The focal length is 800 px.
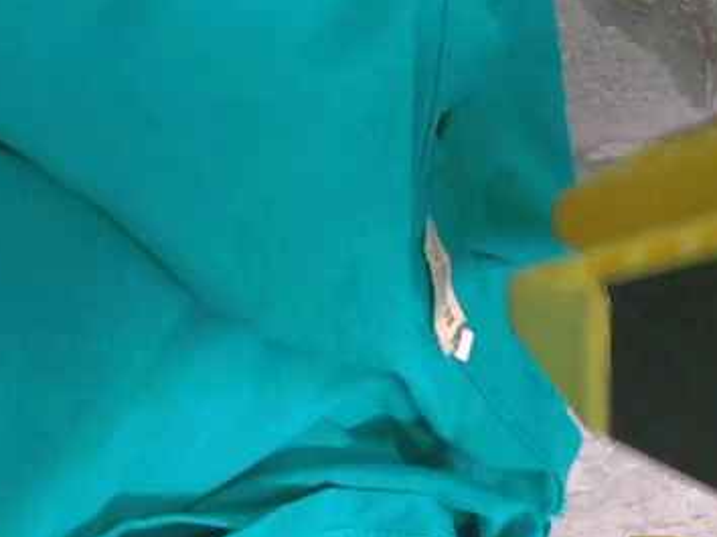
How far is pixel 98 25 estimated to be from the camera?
0.526 feet

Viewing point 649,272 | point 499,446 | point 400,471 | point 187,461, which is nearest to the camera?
point 649,272

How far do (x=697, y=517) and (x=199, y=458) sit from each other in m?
0.23

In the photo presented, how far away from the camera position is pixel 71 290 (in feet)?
0.56

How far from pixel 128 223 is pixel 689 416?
122 mm

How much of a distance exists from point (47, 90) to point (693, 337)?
0.14 metres

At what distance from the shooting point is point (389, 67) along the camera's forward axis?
179 mm

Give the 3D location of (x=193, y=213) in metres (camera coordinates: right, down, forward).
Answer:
(-0.036, -0.012, 0.169)

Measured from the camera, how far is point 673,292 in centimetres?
15.1

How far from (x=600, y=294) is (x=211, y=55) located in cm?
9.3

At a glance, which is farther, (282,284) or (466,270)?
(466,270)

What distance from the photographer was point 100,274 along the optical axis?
173 mm

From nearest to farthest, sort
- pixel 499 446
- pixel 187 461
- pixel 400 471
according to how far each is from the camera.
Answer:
pixel 187 461 → pixel 400 471 → pixel 499 446

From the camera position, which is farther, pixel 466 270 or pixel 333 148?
pixel 466 270

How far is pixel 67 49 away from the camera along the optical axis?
0.522 feet

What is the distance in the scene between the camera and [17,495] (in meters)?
0.16

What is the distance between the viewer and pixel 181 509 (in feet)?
0.58

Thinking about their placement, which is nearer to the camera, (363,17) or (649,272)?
(649,272)

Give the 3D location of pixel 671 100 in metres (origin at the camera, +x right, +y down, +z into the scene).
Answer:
(0.130, -0.070, 0.341)

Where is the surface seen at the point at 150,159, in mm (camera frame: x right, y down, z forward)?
(-44, -23, 166)

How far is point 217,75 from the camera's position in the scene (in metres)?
0.17

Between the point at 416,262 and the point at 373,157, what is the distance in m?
0.03

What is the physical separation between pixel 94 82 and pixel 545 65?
0.17 meters
